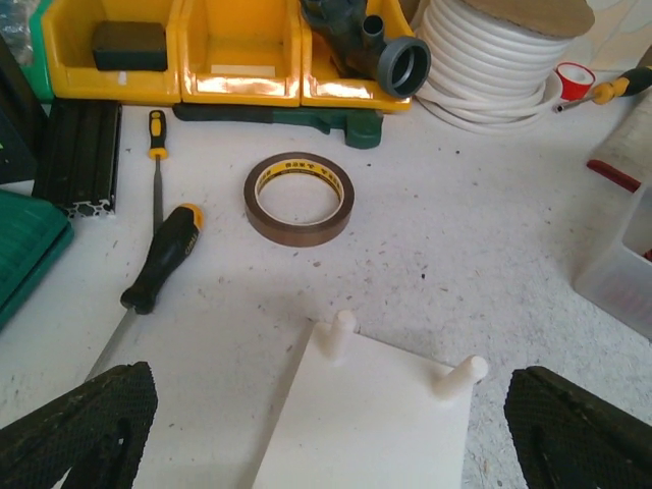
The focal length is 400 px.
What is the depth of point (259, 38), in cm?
51.6
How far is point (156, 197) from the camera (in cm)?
35.9
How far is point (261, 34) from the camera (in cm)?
51.3
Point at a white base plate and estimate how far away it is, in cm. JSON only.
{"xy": [363, 423], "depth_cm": 26.1}
